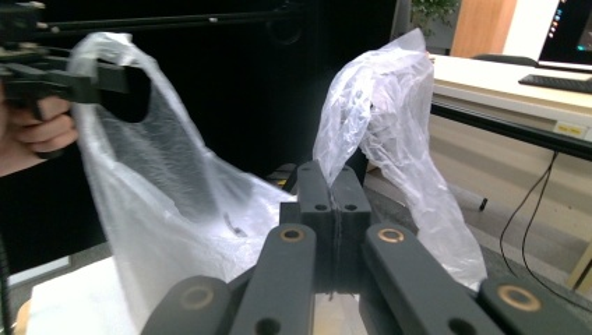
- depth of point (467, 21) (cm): 400
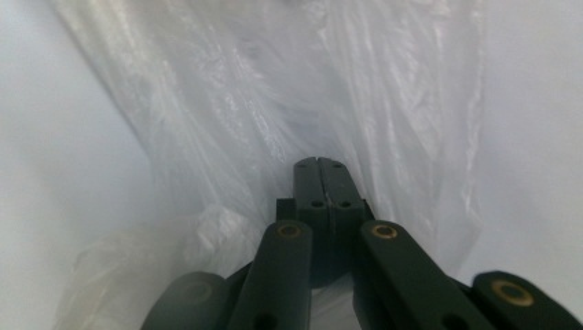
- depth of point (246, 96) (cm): 13
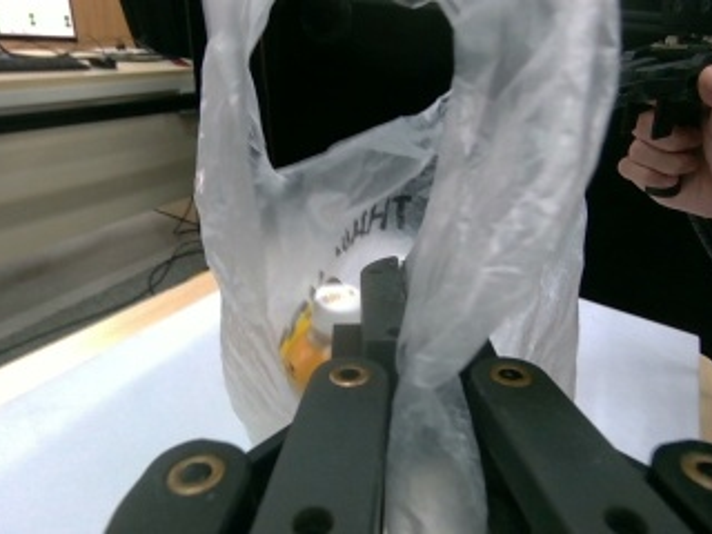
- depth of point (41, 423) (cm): 38
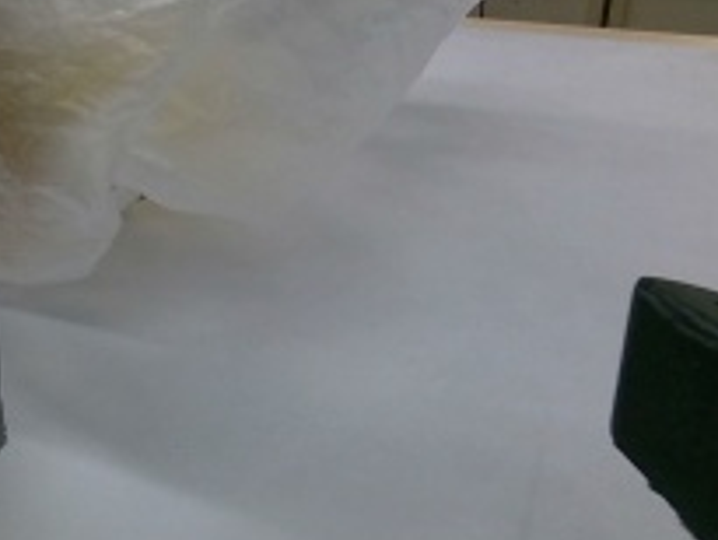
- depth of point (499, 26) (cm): 46
